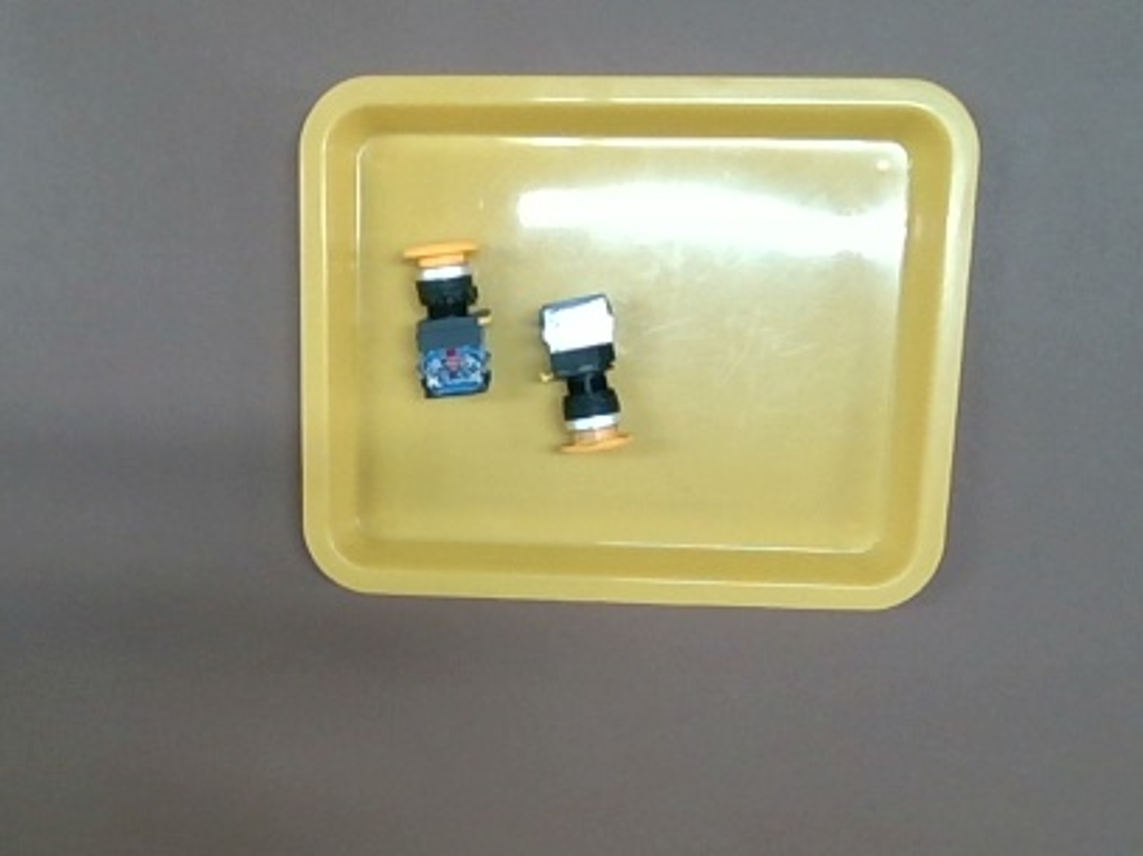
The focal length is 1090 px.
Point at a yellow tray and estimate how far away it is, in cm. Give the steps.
Position in the image: (784, 484)
Endpoints: (302, 338), (962, 346)
Span in the image = sqrt((962 - 302)**2 + (346 - 338)**2) = 660 px
Physical span ~ 33.4 cm
Distance from the camera = focal length * physical span / span in the image = 1090 * 33.4 / 660 = 55.2 cm
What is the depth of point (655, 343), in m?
0.576
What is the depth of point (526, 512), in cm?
59.6
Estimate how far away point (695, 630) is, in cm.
59.6
